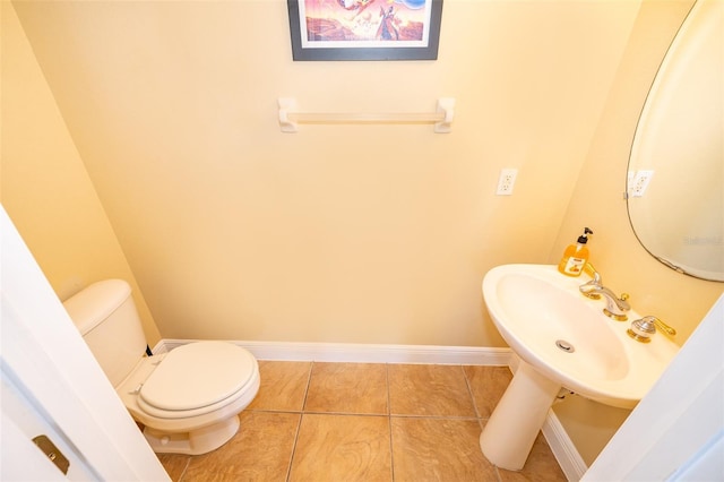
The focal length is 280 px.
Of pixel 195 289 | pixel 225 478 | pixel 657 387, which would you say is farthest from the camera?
pixel 195 289

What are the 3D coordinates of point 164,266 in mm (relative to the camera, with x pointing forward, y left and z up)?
(1410, 998, -129)

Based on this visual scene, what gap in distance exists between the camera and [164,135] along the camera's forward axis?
1.12 meters

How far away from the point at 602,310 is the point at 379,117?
1.00 meters

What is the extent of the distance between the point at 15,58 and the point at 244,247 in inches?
39.0

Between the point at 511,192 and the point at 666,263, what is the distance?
533 mm

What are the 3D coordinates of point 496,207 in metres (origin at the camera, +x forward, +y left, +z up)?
(1.24, -0.60, 0.15)

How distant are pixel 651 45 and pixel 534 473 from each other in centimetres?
165

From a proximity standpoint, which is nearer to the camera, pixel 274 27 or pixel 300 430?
pixel 274 27

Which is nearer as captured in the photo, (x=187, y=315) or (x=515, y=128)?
(x=515, y=128)

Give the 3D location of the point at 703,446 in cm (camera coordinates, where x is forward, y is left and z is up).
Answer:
(37, -45, -27)

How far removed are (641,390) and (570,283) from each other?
0.45 metres

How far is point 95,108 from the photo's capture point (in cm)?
108

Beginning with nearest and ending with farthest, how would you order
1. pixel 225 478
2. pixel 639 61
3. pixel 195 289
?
1. pixel 639 61
2. pixel 225 478
3. pixel 195 289

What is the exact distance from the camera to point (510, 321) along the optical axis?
0.85 metres

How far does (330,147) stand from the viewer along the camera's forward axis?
3.74 feet

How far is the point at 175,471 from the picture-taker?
1.20m

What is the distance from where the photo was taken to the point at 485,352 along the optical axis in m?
1.61

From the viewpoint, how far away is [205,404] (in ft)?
3.43

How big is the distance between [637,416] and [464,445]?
1.04 meters

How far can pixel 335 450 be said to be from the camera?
126cm

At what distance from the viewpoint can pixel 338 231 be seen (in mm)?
1308

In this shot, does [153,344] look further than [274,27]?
Yes
